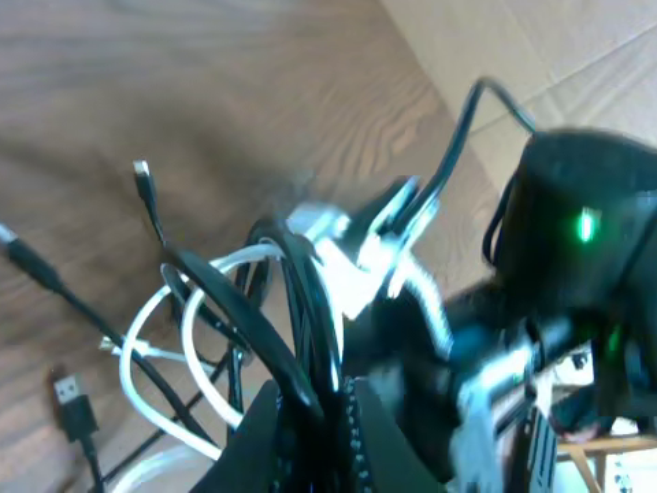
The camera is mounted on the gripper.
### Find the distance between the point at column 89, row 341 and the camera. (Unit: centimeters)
Roughly 27 cm

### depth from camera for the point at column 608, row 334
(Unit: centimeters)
Roughly 21 cm

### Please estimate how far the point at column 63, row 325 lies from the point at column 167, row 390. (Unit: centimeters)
Roughly 7 cm

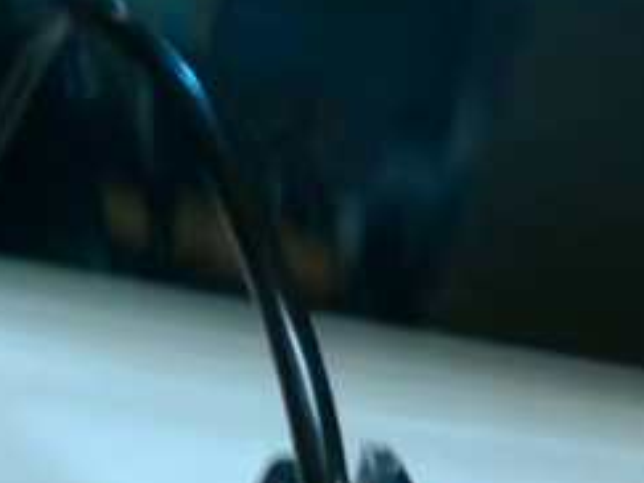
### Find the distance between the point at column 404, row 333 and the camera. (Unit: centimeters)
Roughly 49 cm

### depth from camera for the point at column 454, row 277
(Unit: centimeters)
Roughly 48 cm

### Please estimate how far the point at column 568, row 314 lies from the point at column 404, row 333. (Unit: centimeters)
Roughly 9 cm

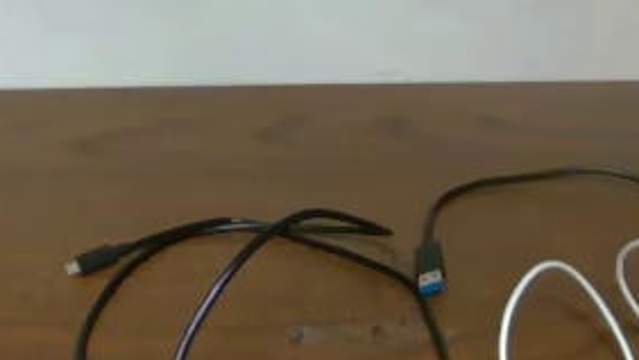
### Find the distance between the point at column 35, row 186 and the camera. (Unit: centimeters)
Roughly 46 cm

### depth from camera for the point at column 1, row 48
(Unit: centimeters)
Roughly 58 cm

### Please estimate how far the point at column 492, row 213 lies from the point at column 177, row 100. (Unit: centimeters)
Roughly 27 cm

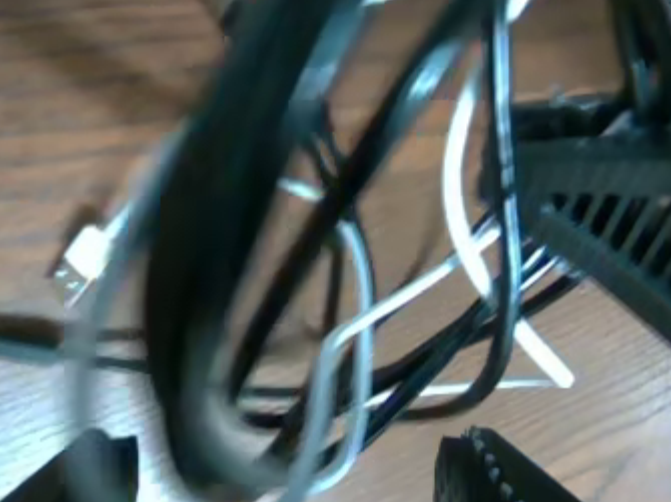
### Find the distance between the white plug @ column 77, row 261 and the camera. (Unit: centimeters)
Roughly 22 cm

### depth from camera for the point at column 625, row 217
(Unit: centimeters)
Roughly 14 cm

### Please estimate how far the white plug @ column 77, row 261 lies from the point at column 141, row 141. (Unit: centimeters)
Roughly 5 cm

